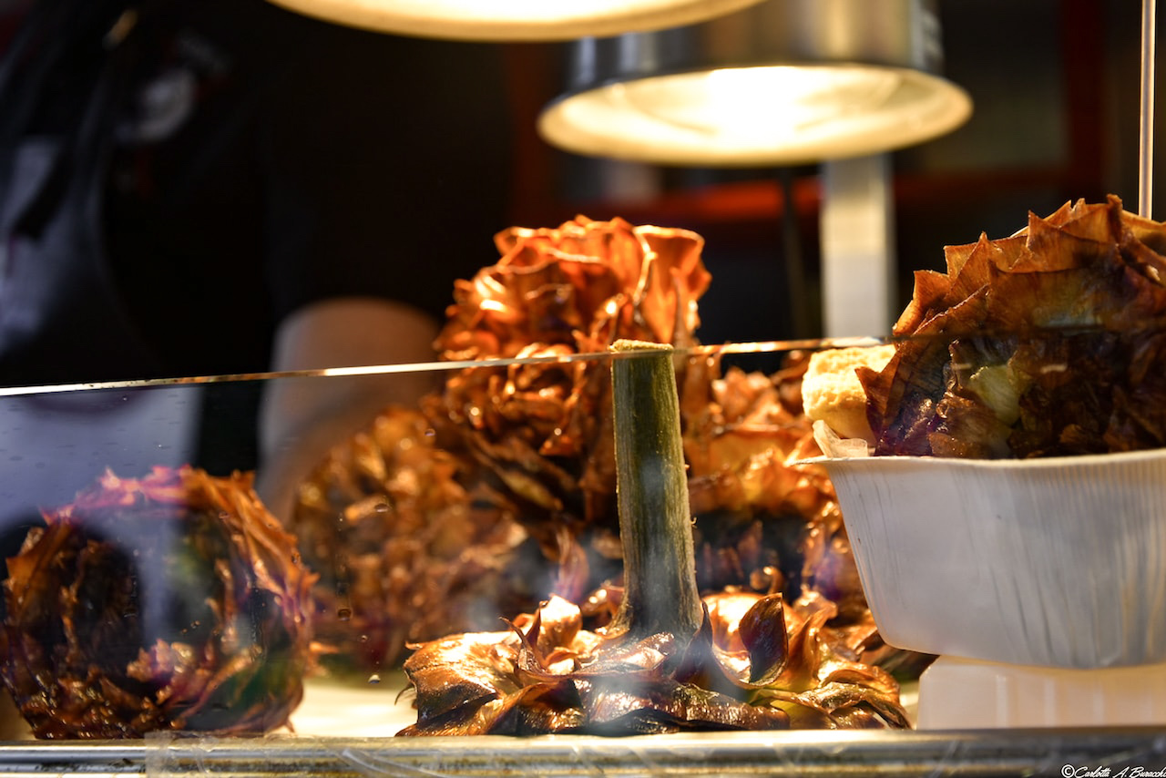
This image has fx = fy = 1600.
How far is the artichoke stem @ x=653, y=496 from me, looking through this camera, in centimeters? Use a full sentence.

The distance between the lens and the artichoke stem @ x=653, y=496 is 44.6 cm.

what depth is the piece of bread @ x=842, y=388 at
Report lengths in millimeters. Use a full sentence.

The piece of bread @ x=842, y=388 appears at a camera distance of 436 mm.

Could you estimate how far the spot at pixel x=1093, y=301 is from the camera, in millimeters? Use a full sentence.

From the lens, the spot at pixel x=1093, y=301 is about 396 mm away.

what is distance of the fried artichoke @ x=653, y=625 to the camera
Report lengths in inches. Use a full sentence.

Measured from the camera, the fried artichoke @ x=653, y=625 is 17.1 in away.

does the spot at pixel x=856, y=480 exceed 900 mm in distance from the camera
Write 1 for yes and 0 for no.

0

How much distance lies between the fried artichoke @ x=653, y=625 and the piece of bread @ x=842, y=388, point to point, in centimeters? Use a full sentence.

The straight-line distance between the fried artichoke @ x=653, y=625 and the piece of bread @ x=842, y=388 is 8.2 cm.

